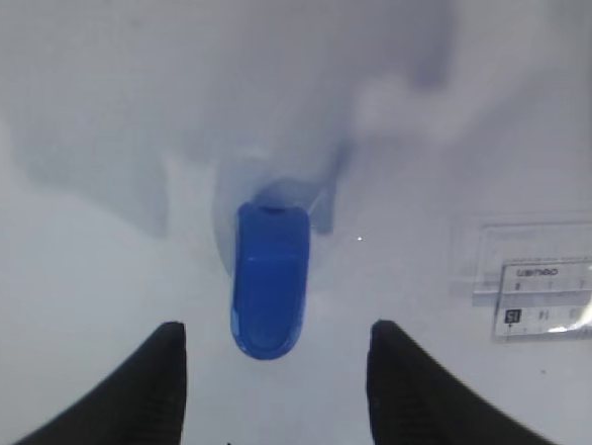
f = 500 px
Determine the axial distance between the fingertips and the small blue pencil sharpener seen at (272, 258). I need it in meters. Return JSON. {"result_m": 0.013}
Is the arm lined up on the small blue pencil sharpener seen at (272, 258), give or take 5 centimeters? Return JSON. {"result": true}
